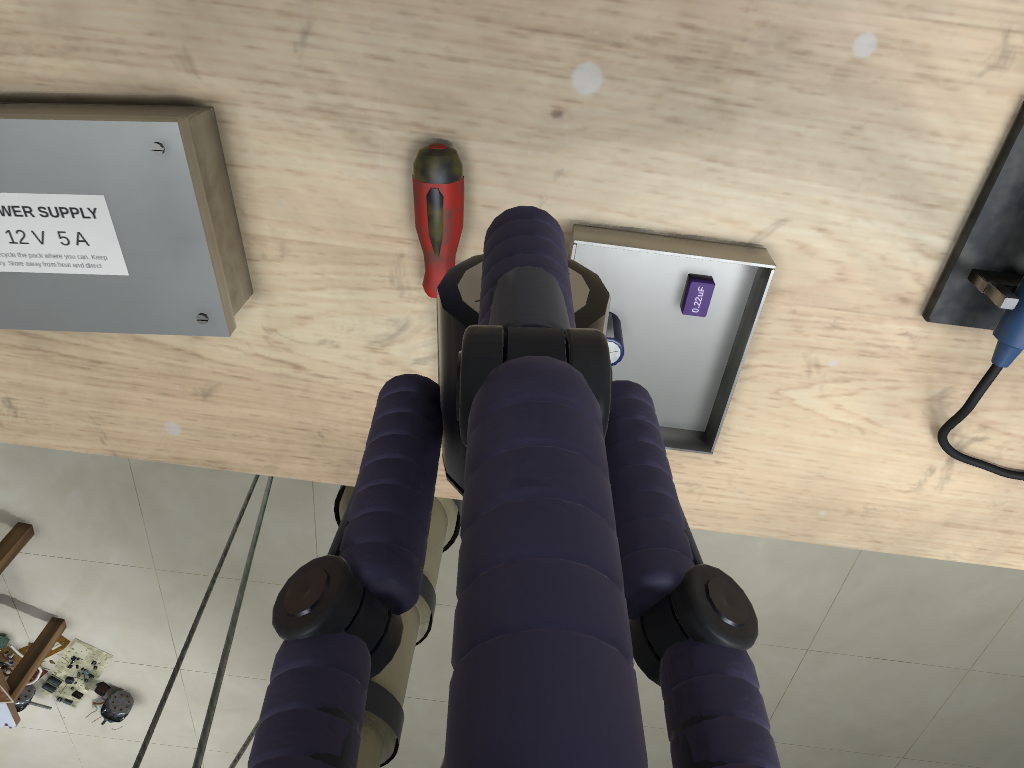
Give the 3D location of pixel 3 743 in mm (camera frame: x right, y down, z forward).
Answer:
(-1587, 1122, 2248)

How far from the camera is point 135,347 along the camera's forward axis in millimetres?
429

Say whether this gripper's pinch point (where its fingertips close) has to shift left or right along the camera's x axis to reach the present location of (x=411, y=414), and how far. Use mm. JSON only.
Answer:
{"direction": "left", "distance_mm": 20}

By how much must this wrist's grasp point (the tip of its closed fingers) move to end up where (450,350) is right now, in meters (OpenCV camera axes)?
(-0.012, -0.007, -0.008)

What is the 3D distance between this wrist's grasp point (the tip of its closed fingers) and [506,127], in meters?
0.247

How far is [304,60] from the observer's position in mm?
334

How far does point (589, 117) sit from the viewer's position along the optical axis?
1.115 ft

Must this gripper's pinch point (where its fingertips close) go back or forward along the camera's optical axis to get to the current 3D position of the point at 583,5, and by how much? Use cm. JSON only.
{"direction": "forward", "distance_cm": 18.3}

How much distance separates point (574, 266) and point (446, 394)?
0.033m

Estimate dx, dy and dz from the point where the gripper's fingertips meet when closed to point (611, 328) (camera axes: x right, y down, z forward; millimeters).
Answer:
(51, -30, 245)

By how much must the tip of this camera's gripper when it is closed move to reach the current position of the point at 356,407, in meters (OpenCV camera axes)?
(-0.097, 0.013, 0.312)

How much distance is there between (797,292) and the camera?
38.2cm

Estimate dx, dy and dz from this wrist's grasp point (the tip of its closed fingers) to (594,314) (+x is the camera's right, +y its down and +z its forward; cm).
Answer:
(1.2, -1.3, -1.2)

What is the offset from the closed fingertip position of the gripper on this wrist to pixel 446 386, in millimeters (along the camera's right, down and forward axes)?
(-13, -1, -1)

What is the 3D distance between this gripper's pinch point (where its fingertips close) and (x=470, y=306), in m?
0.020

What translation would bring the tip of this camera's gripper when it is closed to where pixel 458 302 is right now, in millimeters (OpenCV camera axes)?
(-10, -15, -11)

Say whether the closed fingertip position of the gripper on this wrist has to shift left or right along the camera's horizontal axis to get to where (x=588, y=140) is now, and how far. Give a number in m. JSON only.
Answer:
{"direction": "right", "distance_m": 0.035}

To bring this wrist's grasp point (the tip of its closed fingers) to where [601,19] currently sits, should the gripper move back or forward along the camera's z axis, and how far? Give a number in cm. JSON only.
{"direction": "forward", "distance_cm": 18.6}
